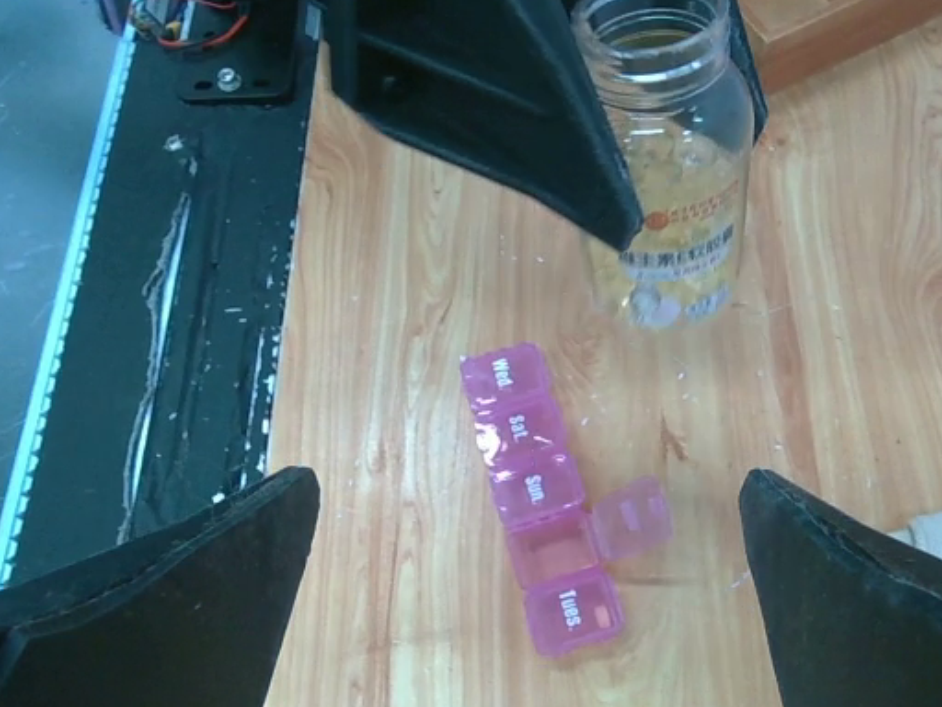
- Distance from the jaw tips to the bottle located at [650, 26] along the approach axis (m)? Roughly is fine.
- Something like 0.10 m.
